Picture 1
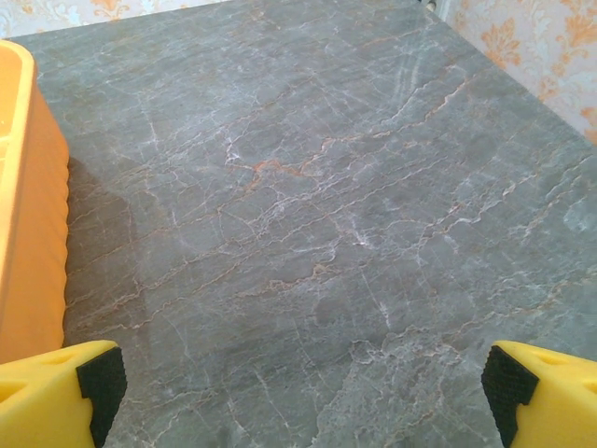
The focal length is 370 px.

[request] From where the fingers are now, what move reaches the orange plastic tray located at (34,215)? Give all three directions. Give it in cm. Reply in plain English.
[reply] The fingertips will meet the orange plastic tray located at (34,215) after a gripper-frame move of 11.5cm left, 0.7cm up and 7.1cm forward.
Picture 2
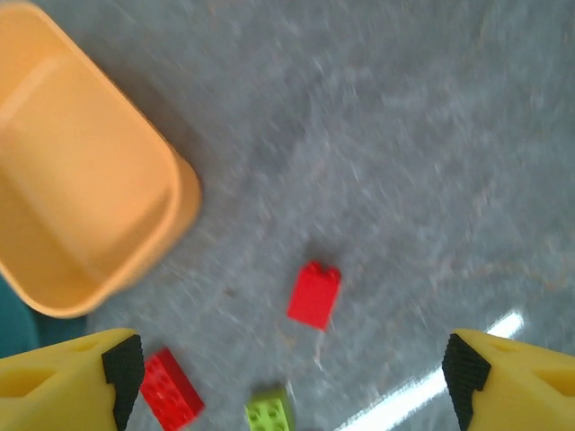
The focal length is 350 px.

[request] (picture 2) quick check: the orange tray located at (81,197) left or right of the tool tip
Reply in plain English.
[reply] The orange tray located at (81,197) is positioned to the gripper's left.
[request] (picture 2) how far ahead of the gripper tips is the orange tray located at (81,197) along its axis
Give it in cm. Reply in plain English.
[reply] Projected onto the approach axis, the distance from the fingertips to the orange tray located at (81,197) comes to 23.4cm.
